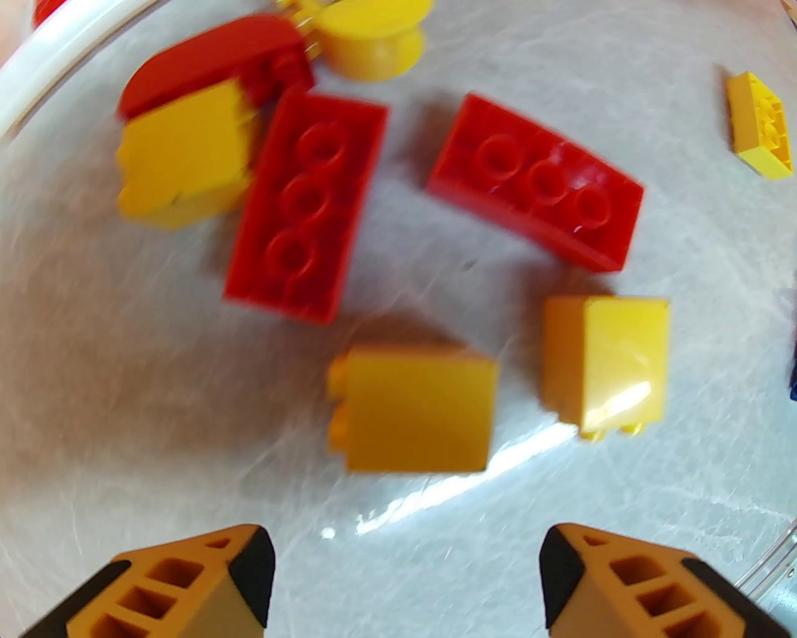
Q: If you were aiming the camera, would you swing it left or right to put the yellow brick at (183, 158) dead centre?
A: left
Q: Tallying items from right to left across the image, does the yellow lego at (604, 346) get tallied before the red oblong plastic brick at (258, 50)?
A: yes
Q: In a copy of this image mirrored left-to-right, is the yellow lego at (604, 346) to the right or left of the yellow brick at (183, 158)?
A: left
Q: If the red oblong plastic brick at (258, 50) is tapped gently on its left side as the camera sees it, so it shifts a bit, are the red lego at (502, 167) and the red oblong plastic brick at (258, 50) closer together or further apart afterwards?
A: closer together
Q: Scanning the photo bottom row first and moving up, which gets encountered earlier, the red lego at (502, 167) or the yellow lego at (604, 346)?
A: the yellow lego
